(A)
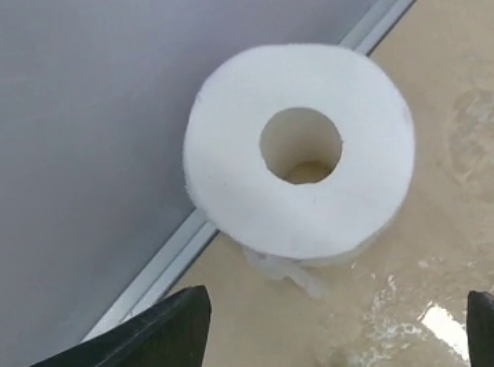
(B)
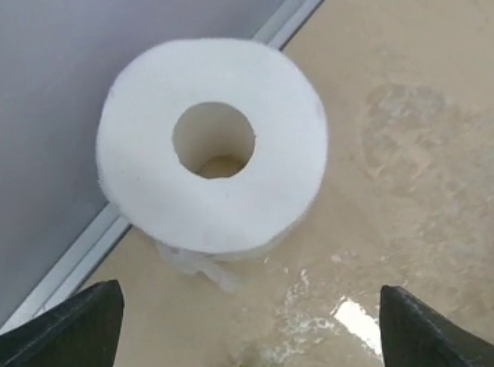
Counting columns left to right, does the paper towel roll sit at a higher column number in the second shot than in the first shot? No.
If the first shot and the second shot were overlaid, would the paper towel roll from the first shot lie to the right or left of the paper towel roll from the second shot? Right.
